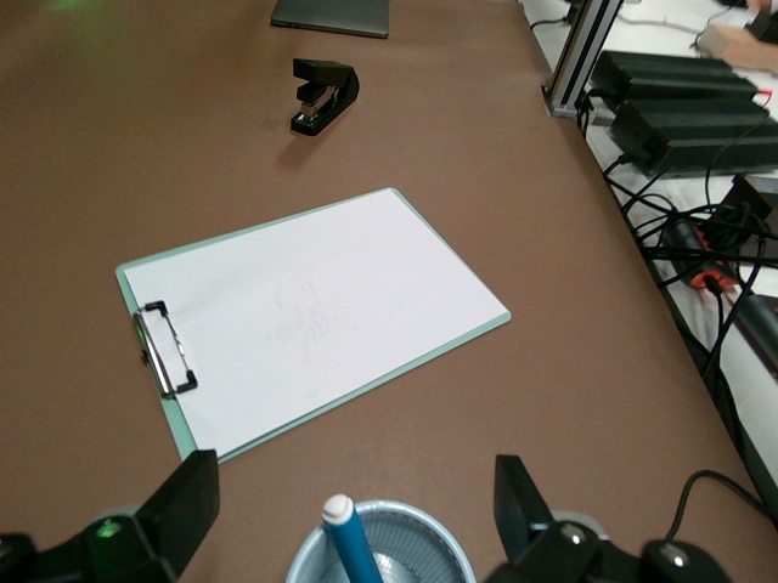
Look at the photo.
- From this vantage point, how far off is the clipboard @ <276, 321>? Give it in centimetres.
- 41.6cm
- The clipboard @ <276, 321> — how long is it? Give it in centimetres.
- 30.7cm
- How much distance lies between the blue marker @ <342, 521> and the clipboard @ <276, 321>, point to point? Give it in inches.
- 10.6in
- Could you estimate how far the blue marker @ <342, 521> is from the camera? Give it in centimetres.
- 16.7cm
